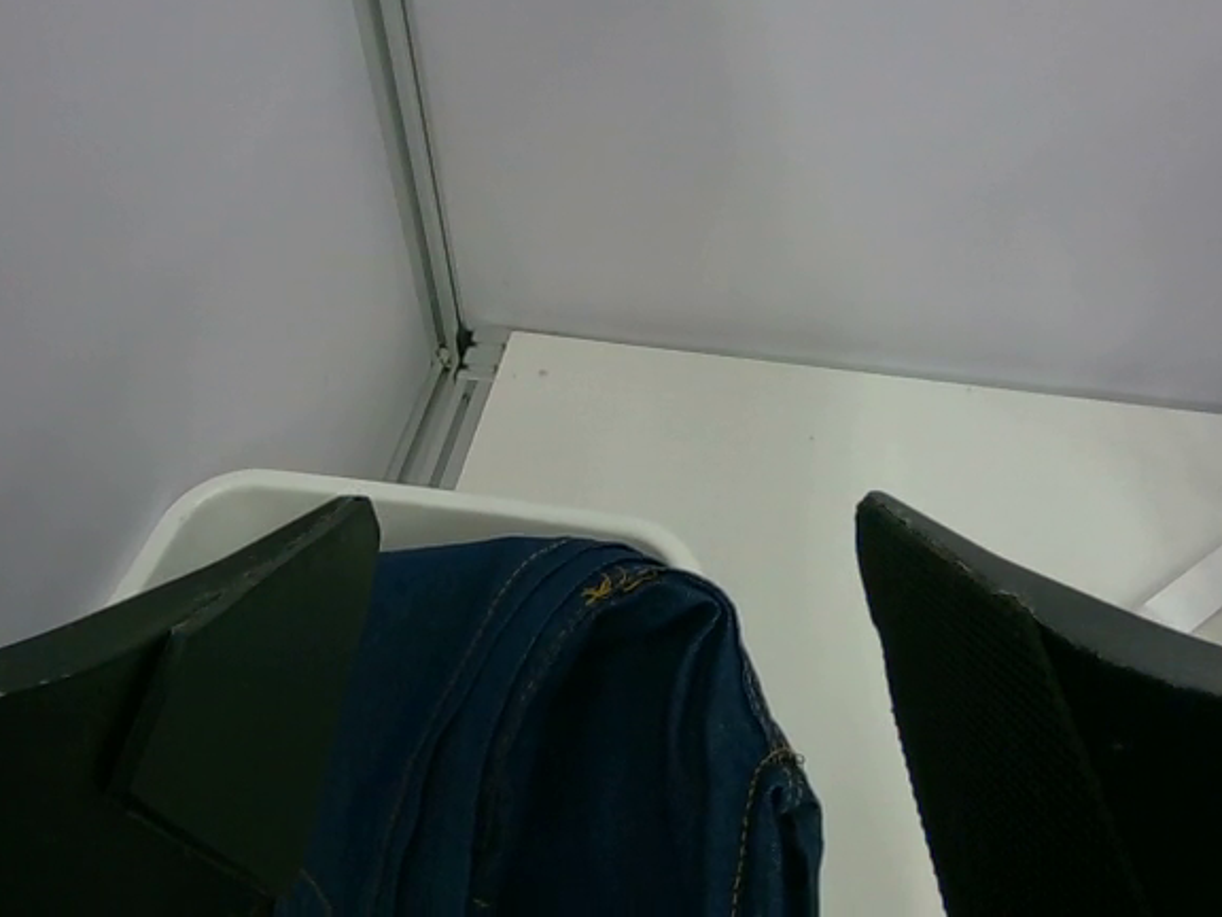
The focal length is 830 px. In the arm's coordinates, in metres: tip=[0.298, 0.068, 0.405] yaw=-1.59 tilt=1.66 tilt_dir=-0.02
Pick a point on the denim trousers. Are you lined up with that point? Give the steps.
Denim trousers: at (561, 746)
Going straight down, the gripper lands at: (614, 859)
Error right in the image ≈ -0.020 m
Error up in the image ≈ 0.040 m
Image right, in the arm's axes = (cos(yaw), sin(yaw)) = (cos(-1.59), sin(-1.59)) = (-0.019, -1.000)
Image up, in the arm's axes = (-sin(yaw), cos(yaw)) = (1.000, -0.019)
Move = error right × image right + error up × image up = -0.020 × (-0.019, -1.000) + 0.040 × (1.000, -0.019) = (0.040, 0.019) m
New position = tip + move = (0.298, 0.068) + (0.040, 0.019) = (0.338, 0.087) m
Distance to move = √(0.040² + 0.019²) = 0.044 m
Lined up (within 0.02 m)? 0.044 ≥ 0.02, so no
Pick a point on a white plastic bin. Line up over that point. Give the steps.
White plastic bin: at (236, 508)
Going straight down, the gripper lands at: (614, 859)
Error right in the image ≈ -0.200 m
Error up in the image ≈ 0.179 m
Image right, in the arm's axes = (cos(yaw), sin(yaw)) = (cos(-1.59), sin(-1.59)) = (-0.019, -1.000)
Image up, in the arm's axes = (-sin(yaw), cos(yaw)) = (1.000, -0.019)
Move = error right × image right + error up × image up = -0.200 × (-0.019, -1.000) + 0.179 × (1.000, -0.019) = (0.183, 0.197) m
New position = tip + move = (0.298, 0.068) + (0.183, 0.197) = (0.481, 0.265) m
Distance to move = √(0.183² + 0.197²) = 0.269 m
Lined up before moving (within 0.02 m)? 0.269 ≥ 0.02, so no
